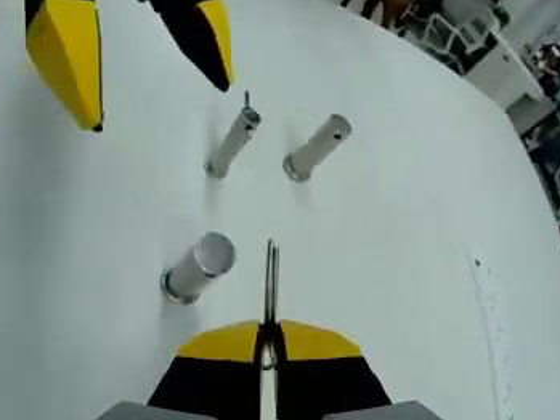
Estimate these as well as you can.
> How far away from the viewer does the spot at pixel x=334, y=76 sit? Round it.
Around 39 cm.
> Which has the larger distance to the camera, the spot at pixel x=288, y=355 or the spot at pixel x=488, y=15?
The spot at pixel x=488, y=15 is deeper.
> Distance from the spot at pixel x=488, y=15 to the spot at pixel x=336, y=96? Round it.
That's roughly 370 cm.
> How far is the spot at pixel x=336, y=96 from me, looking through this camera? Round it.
37 cm.
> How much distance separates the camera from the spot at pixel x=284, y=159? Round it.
It's roughly 28 cm from the lens.
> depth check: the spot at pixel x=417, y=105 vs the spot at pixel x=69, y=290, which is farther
I think the spot at pixel x=417, y=105.
